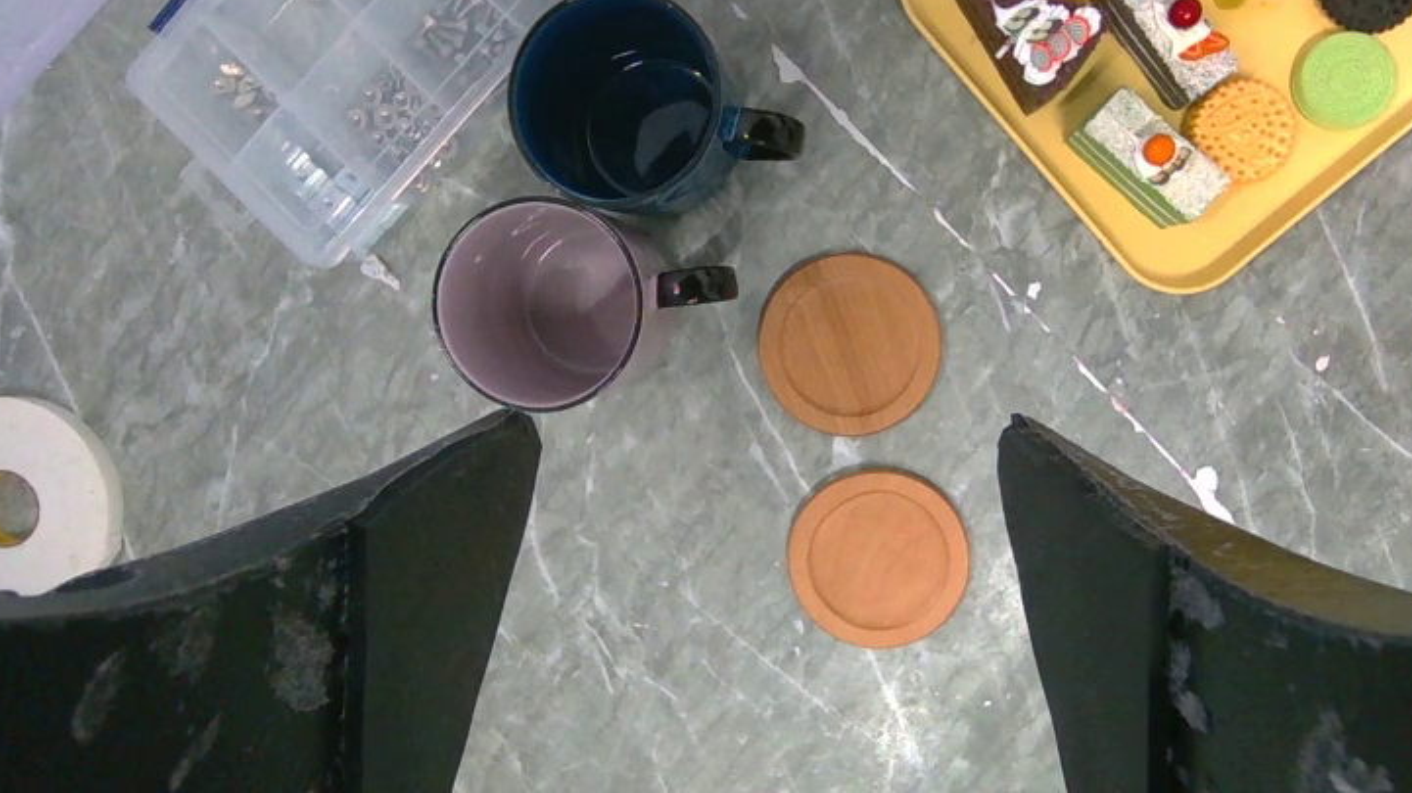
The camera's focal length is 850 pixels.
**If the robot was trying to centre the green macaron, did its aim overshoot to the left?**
Yes.

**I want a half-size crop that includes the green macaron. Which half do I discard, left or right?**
Left.

